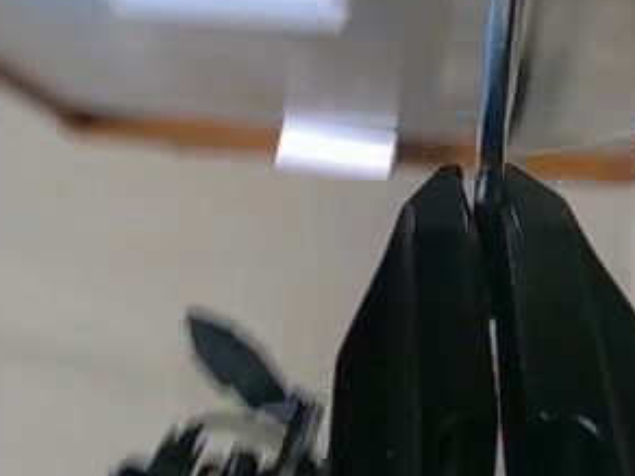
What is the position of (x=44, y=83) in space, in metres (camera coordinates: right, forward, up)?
(-0.147, 0.474, 0.084)

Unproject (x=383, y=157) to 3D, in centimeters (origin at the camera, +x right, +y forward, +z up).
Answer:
(3.9, 49.0, 4.7)

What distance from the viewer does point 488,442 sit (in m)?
0.072

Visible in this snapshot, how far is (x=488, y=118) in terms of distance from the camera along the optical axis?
102mm

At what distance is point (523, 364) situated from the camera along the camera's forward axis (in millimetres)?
74

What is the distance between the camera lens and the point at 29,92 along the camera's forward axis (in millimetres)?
498

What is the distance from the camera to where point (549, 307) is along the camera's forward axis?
7.8 cm

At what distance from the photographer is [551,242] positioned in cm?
8.6

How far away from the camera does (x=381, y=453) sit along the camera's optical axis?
70mm

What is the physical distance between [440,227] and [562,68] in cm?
2.7

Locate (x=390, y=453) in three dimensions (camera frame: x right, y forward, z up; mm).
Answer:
(6, 70, -17)

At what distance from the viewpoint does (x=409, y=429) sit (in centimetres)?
7.1

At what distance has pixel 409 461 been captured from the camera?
69 millimetres

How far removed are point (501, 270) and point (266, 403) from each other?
0.362 metres
